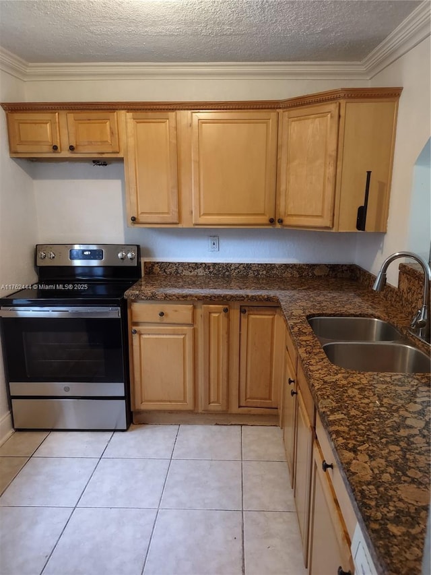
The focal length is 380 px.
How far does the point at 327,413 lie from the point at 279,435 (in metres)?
1.56

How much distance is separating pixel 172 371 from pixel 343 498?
1.68 metres

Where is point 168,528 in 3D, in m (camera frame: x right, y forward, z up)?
(-0.22, 1.78, -1.12)

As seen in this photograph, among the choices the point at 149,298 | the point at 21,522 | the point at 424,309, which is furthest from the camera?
the point at 149,298

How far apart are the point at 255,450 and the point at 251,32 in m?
2.38

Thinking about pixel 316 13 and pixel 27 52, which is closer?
pixel 316 13

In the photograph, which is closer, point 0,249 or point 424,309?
point 424,309

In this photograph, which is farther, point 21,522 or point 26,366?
point 26,366

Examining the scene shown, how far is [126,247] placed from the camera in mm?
2809

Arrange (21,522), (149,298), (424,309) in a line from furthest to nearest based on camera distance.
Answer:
(149,298), (21,522), (424,309)

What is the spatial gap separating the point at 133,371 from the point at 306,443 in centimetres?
138

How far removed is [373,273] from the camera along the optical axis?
250 cm

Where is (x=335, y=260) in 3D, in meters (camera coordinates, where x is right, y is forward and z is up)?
(0.89, 2.86, 0.20)

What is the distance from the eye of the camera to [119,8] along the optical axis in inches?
71.1

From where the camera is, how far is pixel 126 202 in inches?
104

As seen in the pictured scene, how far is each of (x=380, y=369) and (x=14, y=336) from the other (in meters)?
2.12

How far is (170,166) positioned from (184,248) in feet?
2.11

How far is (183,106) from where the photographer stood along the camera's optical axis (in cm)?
240

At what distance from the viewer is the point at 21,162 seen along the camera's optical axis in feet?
8.71

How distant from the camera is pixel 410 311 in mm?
1909

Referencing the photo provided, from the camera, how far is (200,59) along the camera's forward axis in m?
2.48

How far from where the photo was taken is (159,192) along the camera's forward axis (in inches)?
99.4

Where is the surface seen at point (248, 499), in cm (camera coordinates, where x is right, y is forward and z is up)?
(17, 195, -108)
